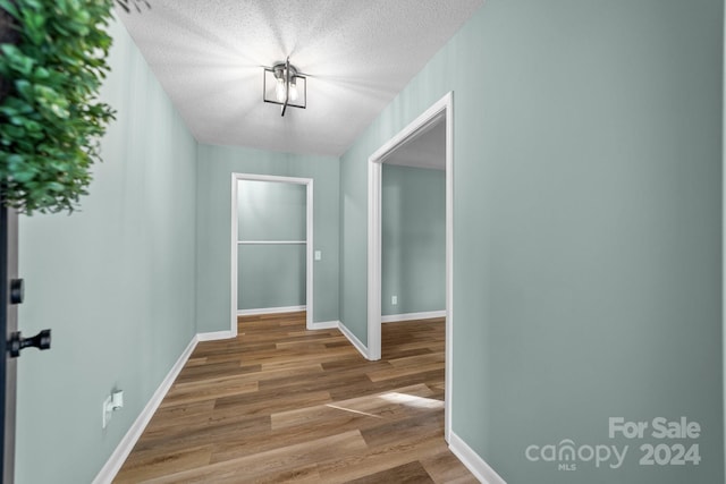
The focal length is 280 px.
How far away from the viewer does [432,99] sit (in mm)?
1804

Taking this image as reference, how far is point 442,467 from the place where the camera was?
146cm

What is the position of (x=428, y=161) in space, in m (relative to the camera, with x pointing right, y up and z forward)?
(0.94, 1.17, 4.00)

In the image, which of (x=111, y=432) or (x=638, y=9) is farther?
(x=111, y=432)

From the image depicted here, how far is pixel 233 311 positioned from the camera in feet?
11.3

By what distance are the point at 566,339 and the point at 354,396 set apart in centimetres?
161

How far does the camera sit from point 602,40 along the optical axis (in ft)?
3.00

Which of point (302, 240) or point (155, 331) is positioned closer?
point (155, 331)

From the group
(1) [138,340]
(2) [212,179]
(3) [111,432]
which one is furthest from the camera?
(2) [212,179]

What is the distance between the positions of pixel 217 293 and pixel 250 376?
1.38 metres

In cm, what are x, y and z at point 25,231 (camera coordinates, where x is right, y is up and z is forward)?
(-108, 3, 88)

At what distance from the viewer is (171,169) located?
2.32m

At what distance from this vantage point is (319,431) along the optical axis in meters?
1.73

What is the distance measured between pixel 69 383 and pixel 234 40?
186cm

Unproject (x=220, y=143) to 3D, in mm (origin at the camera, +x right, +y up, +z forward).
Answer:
(-1700, 1178, 3303)

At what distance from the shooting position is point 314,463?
148cm

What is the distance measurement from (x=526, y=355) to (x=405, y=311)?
10.4ft

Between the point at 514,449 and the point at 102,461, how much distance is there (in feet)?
6.24

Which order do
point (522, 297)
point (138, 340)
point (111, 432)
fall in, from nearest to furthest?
point (522, 297)
point (111, 432)
point (138, 340)

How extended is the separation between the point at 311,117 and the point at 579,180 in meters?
2.28

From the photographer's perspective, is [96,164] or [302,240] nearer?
[96,164]

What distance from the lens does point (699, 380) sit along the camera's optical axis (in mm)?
706

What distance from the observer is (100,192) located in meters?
1.28
